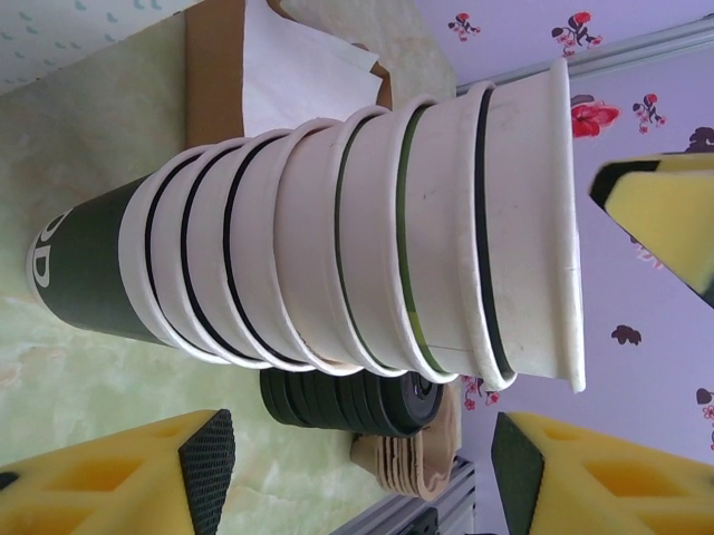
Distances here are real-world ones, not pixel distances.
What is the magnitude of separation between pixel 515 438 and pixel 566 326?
0.03m

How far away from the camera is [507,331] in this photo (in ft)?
0.33

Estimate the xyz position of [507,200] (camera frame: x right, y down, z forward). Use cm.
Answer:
(3.1, -1.4, 9.1)

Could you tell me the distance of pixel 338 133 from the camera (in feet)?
0.37

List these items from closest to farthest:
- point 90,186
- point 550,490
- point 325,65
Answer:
1. point 550,490
2. point 90,186
3. point 325,65

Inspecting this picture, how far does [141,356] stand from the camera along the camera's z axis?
0.26 m

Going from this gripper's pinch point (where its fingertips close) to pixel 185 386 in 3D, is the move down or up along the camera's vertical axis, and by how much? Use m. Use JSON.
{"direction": "down", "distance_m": 0.047}

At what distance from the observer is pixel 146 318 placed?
153mm

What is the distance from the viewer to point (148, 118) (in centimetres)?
27.1

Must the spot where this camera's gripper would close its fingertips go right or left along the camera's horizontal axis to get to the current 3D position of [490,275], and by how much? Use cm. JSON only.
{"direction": "right", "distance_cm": 2.8}

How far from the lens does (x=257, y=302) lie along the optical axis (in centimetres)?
12.4

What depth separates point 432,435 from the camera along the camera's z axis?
46.4 centimetres

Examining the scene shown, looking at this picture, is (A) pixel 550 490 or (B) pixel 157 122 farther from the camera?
(B) pixel 157 122

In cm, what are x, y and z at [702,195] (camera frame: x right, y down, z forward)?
(10.1, -2.1, 12.7)

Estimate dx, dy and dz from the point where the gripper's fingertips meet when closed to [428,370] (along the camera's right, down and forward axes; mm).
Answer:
(18, -3, 19)

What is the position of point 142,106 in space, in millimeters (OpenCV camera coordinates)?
(-132, -99, 267)

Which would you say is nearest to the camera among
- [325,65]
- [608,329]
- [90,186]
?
[90,186]

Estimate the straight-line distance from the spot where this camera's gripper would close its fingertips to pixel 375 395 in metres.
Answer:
0.21

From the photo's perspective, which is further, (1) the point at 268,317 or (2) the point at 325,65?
(2) the point at 325,65

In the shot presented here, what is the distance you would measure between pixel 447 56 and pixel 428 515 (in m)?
0.77

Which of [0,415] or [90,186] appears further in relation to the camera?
[90,186]

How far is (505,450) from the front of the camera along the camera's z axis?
8.6 centimetres

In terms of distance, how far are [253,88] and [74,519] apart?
288 mm

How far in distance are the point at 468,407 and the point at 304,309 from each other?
0.79m

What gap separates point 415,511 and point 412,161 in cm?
57.3

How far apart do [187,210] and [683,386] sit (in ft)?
2.65

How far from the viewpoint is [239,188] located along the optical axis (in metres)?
0.12
